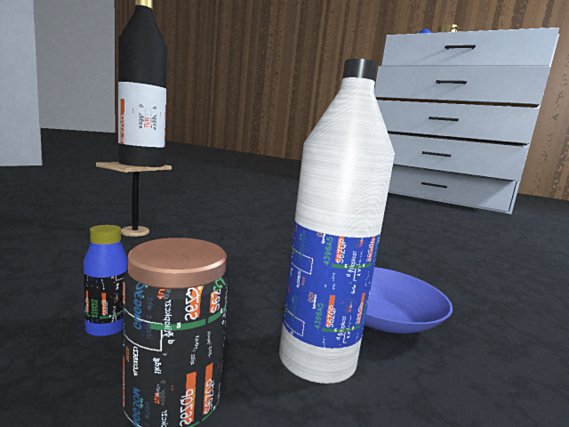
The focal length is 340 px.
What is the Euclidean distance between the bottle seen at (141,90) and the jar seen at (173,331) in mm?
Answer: 539
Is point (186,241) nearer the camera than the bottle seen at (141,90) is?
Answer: Yes
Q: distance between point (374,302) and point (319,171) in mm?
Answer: 297
